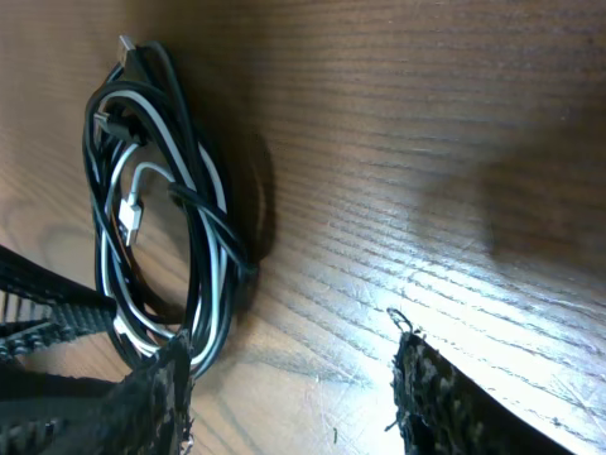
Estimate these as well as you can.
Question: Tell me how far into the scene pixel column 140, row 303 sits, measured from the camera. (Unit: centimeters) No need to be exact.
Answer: around 23 centimeters

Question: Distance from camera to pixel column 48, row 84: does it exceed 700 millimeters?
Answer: nope

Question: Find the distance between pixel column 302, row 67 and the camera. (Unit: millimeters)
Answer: around 148 millimeters

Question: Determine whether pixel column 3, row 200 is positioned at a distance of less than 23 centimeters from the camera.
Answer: nope

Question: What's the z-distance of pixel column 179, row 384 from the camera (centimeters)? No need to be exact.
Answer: around 8 centimeters

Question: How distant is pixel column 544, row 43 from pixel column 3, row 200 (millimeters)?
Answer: around 433 millimeters

